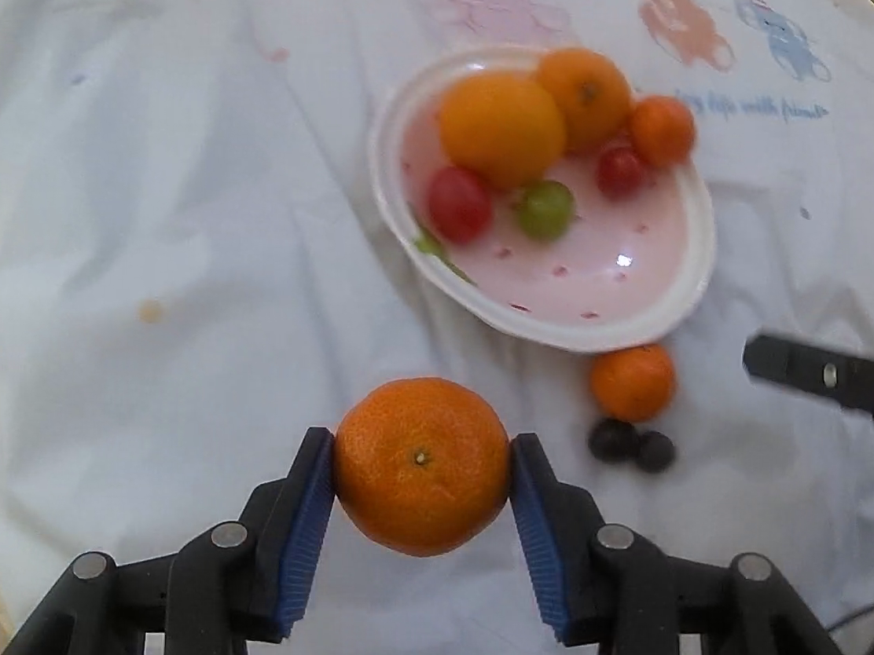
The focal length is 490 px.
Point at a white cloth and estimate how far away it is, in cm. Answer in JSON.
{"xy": [167, 195], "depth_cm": 20.3}
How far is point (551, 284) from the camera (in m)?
0.24
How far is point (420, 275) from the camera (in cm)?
22.5
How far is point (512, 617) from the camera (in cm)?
18.3
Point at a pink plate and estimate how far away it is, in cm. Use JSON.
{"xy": [607, 282], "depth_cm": 24.6}
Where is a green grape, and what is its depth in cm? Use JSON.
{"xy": [545, 209], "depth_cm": 23.0}
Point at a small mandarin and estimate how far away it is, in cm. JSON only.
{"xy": [663, 130], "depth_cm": 23.0}
